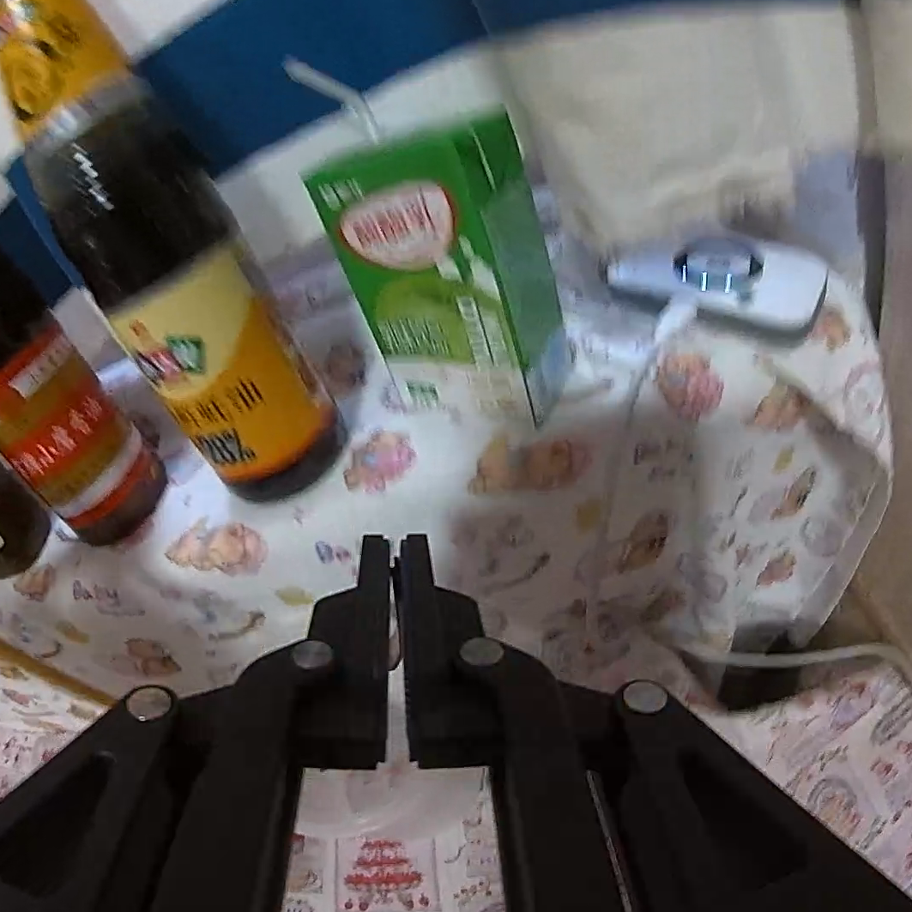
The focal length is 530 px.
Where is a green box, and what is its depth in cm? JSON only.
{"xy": [431, 223], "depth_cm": 15.3}
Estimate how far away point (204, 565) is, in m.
0.201
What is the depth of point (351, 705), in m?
0.069
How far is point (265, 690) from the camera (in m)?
0.066
